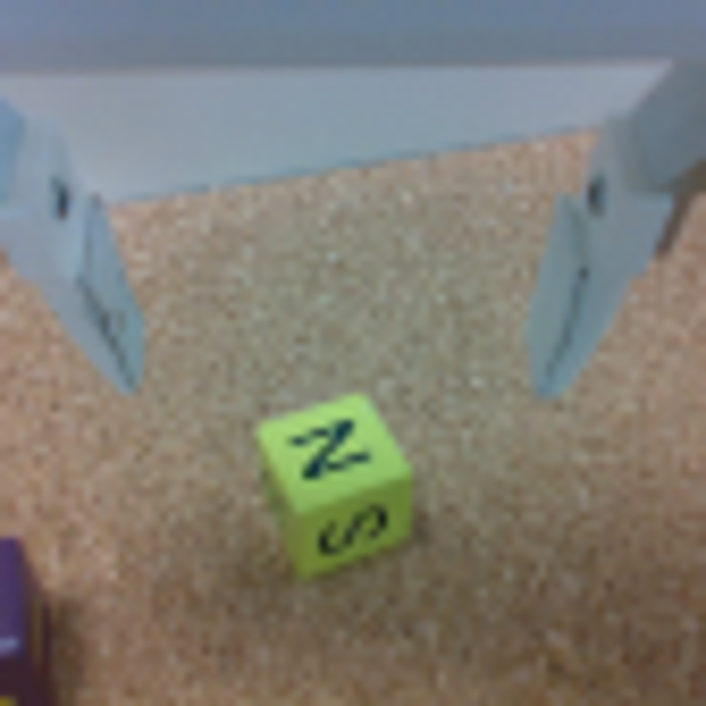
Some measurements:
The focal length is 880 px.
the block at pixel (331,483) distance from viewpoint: 24 cm
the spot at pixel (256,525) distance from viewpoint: 27 cm
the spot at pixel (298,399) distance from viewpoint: 31 cm
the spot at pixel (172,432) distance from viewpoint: 30 cm
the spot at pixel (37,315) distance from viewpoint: 34 cm
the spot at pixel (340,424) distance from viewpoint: 26 cm
